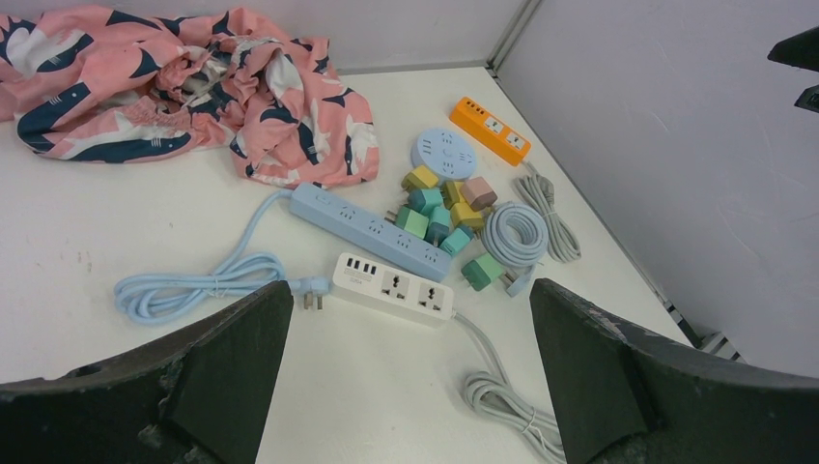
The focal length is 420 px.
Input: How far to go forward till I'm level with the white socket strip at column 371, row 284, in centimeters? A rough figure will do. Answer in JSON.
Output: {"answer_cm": 20}
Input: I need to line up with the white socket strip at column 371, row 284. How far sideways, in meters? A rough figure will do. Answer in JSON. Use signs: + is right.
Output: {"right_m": -0.05}
